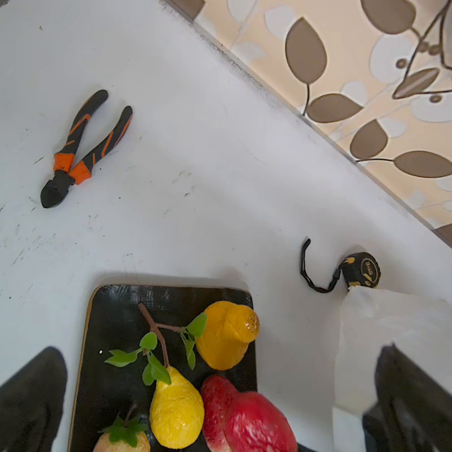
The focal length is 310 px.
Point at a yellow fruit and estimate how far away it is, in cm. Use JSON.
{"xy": [178, 407], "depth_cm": 29.1}
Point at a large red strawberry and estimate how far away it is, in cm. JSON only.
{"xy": [258, 433], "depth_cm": 24.8}
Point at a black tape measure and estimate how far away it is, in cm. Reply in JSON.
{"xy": [360, 268], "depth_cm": 51.1}
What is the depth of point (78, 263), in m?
0.34
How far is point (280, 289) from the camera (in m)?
0.46
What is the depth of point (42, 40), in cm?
40.3
